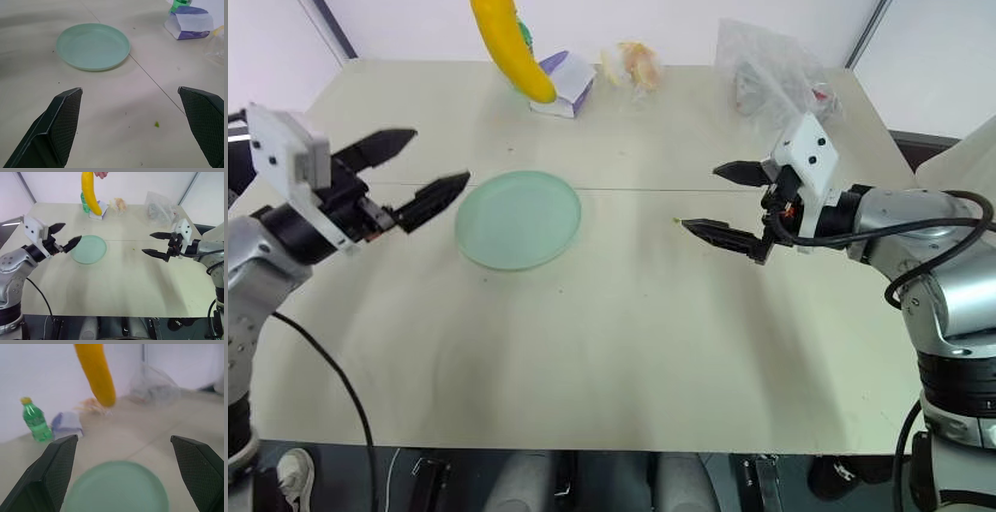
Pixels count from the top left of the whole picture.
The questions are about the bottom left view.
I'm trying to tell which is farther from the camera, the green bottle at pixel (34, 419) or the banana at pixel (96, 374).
green bottle
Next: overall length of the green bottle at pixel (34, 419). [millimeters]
169
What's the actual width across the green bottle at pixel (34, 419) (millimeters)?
66
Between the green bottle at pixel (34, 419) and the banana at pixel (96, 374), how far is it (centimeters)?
38.5
